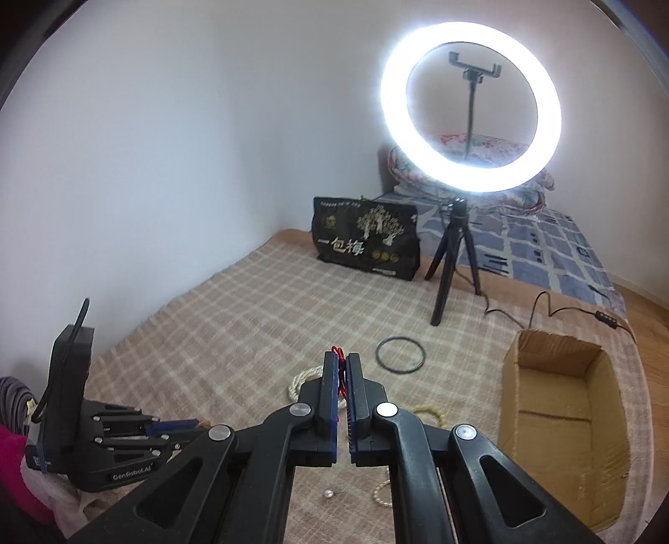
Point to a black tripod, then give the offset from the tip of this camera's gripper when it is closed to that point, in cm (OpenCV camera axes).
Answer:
(471, 126), offset (18.4, -26.2, 13.5)

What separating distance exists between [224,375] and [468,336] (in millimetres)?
368

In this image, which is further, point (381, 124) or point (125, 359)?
point (381, 124)

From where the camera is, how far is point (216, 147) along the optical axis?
47.1 cm

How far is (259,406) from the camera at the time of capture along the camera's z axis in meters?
0.291

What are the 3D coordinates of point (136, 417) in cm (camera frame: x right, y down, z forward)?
(-18.5, 11.7, 16.2)

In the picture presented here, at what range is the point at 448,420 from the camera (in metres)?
0.251

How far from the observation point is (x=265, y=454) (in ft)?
0.176

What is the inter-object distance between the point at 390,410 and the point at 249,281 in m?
0.509

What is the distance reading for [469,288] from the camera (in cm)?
45.9

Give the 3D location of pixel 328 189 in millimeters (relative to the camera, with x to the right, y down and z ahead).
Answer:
(-27, -350, 847)

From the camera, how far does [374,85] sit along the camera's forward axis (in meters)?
0.857

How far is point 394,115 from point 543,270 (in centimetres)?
55.3

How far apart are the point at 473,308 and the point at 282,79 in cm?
73.8

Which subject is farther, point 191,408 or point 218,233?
point 218,233

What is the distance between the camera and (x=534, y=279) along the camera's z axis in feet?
1.611

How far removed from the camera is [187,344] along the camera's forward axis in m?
0.386

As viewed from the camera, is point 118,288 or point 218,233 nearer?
point 118,288
